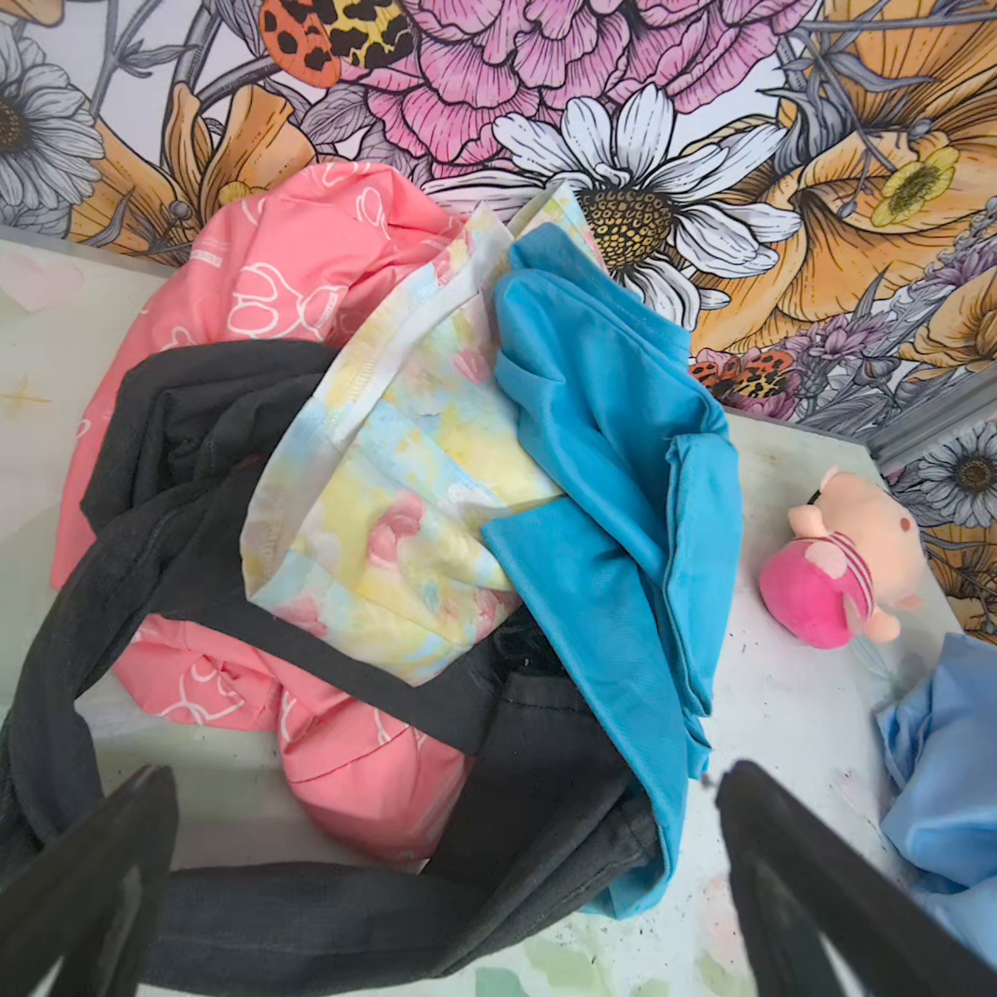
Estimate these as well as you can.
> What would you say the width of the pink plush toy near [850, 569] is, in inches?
About 5.0 inches
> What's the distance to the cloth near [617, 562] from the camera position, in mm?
About 322 millimetres
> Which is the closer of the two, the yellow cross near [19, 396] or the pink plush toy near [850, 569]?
The yellow cross
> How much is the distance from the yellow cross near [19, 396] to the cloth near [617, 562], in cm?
About 37.1 centimetres
